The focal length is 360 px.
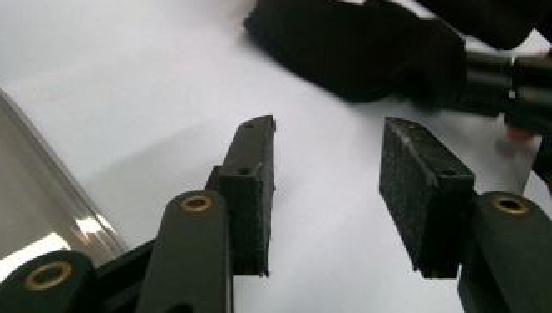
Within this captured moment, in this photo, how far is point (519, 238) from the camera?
2.32 inches

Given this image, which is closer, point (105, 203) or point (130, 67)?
point (105, 203)

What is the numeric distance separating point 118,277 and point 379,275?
107 mm

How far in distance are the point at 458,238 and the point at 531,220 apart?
16mm

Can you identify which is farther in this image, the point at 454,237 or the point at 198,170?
the point at 198,170

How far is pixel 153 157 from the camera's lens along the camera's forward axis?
13.0 cm

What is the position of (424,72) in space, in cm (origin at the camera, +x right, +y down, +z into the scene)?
(7.8, -4.4, 18.4)

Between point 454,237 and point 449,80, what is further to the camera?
point 449,80

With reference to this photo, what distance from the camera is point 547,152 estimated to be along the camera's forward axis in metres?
0.168

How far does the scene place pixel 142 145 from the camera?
130mm

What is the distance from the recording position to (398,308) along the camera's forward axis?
140mm

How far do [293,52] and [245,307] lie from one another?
124 millimetres

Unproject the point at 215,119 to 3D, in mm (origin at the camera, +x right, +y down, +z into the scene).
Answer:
(-25, -15, 149)

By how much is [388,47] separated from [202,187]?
0.124 meters

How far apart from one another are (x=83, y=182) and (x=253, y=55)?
9.6 centimetres

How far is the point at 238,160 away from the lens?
80 millimetres

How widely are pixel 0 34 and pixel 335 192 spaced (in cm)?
13.8

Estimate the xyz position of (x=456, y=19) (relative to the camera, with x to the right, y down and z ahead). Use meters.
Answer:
(0.148, -0.113, 0.284)

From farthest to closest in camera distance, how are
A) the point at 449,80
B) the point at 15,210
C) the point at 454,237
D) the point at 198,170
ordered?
the point at 449,80
the point at 198,170
the point at 15,210
the point at 454,237

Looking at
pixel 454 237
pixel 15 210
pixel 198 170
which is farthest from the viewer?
pixel 198 170

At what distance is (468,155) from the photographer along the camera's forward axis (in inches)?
8.27

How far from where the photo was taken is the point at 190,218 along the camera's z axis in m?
0.068

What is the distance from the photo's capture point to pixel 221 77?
0.161 meters
